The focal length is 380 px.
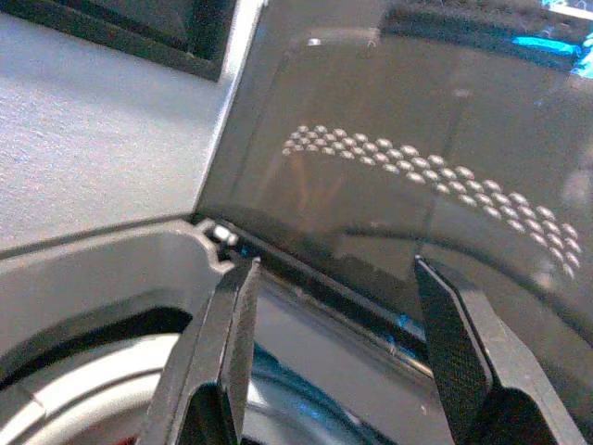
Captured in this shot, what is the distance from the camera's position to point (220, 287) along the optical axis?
0.302 feet

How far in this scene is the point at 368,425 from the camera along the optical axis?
0.337 m

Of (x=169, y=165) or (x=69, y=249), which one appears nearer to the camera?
(x=69, y=249)

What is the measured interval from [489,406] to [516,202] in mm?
270

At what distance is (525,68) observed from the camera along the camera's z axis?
27.7 centimetres

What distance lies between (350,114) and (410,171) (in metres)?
0.079

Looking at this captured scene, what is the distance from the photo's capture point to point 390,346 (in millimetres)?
331

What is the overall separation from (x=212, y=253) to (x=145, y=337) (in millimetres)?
122

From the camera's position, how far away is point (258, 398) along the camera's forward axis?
448 millimetres

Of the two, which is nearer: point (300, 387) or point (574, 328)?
point (574, 328)

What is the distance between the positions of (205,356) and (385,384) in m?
0.292

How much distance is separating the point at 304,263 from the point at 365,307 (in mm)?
75

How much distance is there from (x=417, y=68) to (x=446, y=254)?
16.2 centimetres

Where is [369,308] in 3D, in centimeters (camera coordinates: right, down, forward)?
(6.9, 8.4, 35.2)

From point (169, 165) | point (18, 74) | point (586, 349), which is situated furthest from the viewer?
point (169, 165)

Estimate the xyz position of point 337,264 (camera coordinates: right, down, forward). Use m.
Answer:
(0.043, 0.047, 0.385)

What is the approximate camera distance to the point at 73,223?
48.5 centimetres

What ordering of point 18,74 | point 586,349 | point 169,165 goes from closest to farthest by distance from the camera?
point 586,349 → point 18,74 → point 169,165

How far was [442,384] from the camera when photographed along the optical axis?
0.093m

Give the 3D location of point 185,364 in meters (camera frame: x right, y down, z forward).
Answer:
(-0.021, 0.028, 0.071)

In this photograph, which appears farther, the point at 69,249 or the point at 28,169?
the point at 28,169

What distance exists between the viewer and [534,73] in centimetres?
27.6

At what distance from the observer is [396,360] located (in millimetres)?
324
